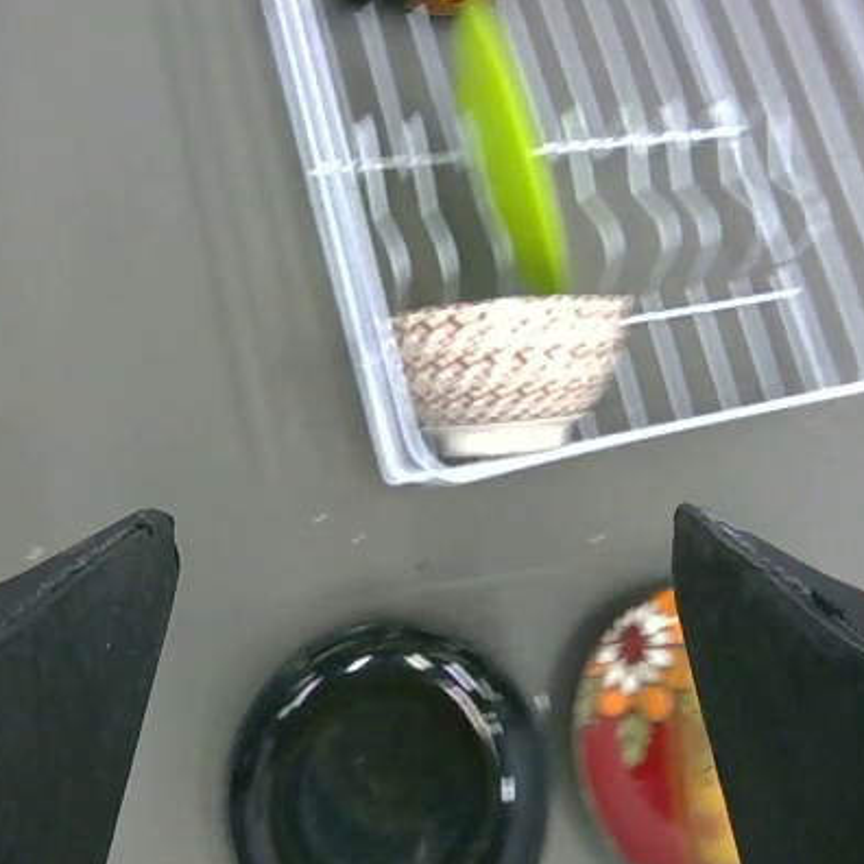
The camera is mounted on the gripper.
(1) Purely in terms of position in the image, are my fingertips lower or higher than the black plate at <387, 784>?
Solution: In the image, the fingertips appear higher than the black plate at <387, 784>.
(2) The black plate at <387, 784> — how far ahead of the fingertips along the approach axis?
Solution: 4.0 centimeters in the pointing direction.
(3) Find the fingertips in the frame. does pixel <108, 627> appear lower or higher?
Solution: In the frame, pixel <108, 627> appears lower than the fingertips.
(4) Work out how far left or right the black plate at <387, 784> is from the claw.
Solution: About 1.4 centimeters left, I think.
